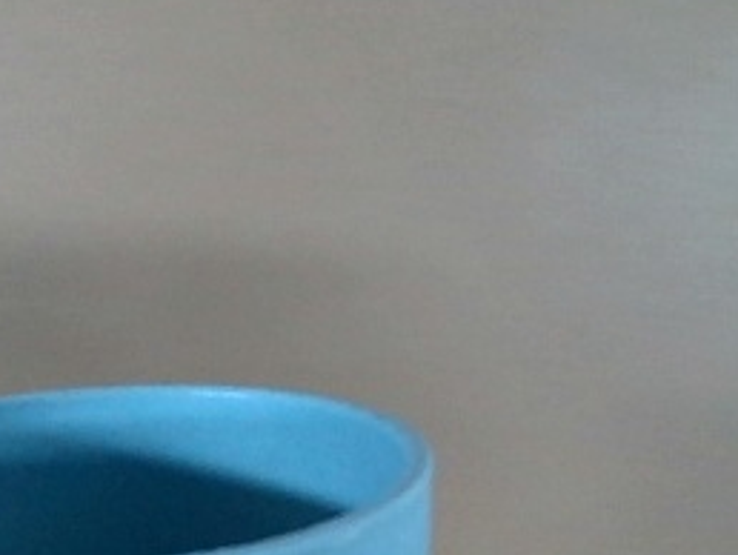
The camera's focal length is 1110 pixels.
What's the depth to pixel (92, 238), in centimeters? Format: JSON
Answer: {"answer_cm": 37.0}
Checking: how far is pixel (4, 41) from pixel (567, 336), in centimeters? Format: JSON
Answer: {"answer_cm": 21.0}
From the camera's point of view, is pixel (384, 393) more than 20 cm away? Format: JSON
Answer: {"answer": true}
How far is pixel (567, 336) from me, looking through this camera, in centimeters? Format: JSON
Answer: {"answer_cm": 36.3}
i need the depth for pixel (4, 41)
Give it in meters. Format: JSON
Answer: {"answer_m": 0.368}
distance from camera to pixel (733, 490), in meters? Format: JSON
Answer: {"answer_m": 0.363}
